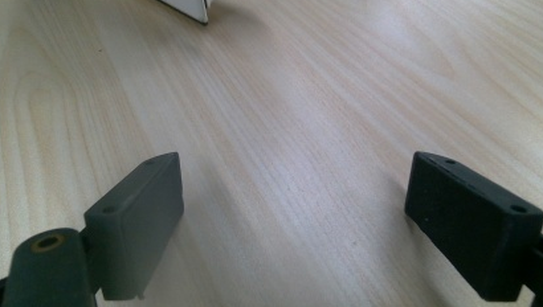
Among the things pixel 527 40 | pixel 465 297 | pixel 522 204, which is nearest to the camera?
pixel 522 204

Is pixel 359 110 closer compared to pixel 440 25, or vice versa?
pixel 359 110

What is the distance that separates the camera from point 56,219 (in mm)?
102

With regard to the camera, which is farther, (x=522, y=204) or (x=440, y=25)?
(x=440, y=25)

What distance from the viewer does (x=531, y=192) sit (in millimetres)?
107

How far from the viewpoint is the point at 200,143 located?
0.117 metres

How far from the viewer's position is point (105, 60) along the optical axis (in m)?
0.139

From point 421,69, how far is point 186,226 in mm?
125

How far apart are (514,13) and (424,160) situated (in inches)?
5.33

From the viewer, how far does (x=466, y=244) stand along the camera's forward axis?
68mm

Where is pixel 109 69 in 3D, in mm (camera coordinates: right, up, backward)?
(-78, 40, -136)

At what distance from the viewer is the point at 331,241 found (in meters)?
0.098

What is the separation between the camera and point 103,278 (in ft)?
0.201

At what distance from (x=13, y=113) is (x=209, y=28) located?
9.7 cm

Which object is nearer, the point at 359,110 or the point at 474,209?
the point at 474,209

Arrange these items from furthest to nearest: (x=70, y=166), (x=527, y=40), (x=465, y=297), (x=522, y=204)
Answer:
(x=527, y=40), (x=70, y=166), (x=465, y=297), (x=522, y=204)

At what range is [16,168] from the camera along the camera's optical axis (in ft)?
0.366

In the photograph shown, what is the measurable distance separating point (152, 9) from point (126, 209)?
13.7 centimetres

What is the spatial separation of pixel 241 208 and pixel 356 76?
8.1cm

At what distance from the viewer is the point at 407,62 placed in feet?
0.449

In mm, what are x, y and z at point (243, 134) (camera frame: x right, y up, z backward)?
(-12, 8, -119)

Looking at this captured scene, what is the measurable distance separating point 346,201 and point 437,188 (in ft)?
0.112

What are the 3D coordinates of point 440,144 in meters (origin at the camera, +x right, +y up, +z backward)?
(0.068, 0.003, -0.116)
